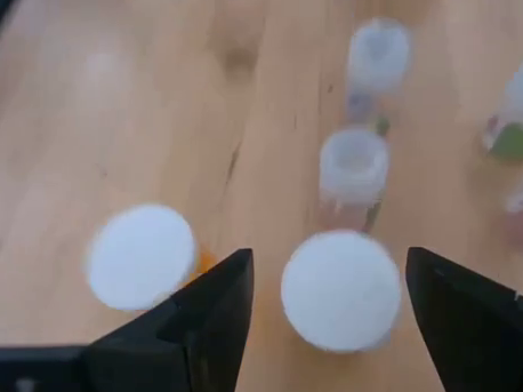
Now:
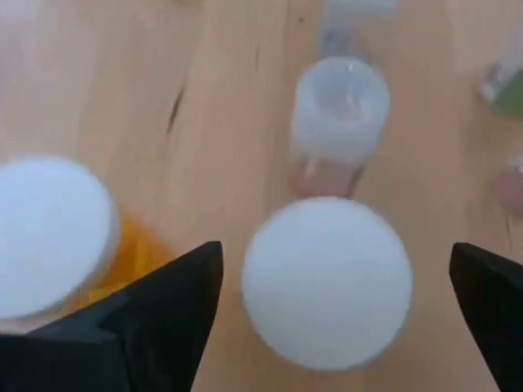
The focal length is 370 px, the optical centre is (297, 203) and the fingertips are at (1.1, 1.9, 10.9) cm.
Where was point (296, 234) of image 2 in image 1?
[318, 257]
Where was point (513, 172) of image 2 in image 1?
[509, 209]
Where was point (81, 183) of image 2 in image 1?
[178, 223]
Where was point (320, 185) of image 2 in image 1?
[343, 222]
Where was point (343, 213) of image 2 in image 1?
[350, 242]
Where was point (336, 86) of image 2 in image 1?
[350, 150]
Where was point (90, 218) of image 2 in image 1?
[180, 247]
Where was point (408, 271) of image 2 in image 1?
[398, 286]
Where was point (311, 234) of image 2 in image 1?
[329, 257]
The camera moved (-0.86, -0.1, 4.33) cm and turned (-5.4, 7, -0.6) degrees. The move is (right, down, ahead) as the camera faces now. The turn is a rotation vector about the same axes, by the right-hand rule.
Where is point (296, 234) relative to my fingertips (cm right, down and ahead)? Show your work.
Match in image 1: (318, 257)
Lens distortion: small
Corrected for the turn = (318, 257) rotated by (5.4, -7, 0.6) degrees = (272, 222)
Disparity in x = 272 - 296 = -24 px
Pixels from centre = 272 - 297 = -25 px
Depth = (focal length * move right - pixels from centre * move ahead) / disparity = (370 * (-0.86) - (-25) * 4.33) / (-24) = (-318.2 - (-108.25)) / (-24) = -209.95 / (-24) = 8.7 cm
Right of the camera = (x - centre x) * depth / focal length = (296 - 297) * 8.7 / 370 = 0.0 cm
Down from the camera = (y - centre y) * depth / focal length = (234 - 203) * 8.7 / 370 = 0.7 cm
From the fingertips = (right, down, depth) - fingertips = (0.0, 0.7, 8.7) - (1.1, 1.9, 10.9) = (-1.1, -1.2, -2.2) cm
Between the fingers? maybe
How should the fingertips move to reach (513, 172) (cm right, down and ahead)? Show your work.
Match in image 1: (509, 209)
Lens distortion: small
Corrected for the turn = (509, 209) rotated by (5.4, -7, 0.6) degrees = (453, 177)
Disparity in x = 453 - 513 = -60 px
Pixels from centre = 453 - 297 = 156 px
Depth = (focal length * move right - pixels from centre * move ahead) / disparity = (370 * (-0.86) - 156 * 4.33) / (-60) = (-318.2 - 675.48) / (-60) = -993.68 / (-60) = 16.6 cm
Right of the camera = (x - centre x) * depth / focal length = (513 - 297) * 16.6 / 370 = 9.7 cm
Down from the camera = (y - centre y) * depth / focal length = (172 - 203) * 16.6 / 370 = -1.4 cm
From the fingertips = (right, down, depth) - fingertips = (9.7, -1.4, 16.6) - (1.1, 1.9, 10.9) = (8.6, -3.3, 5.7) cm
Between the fingers? no
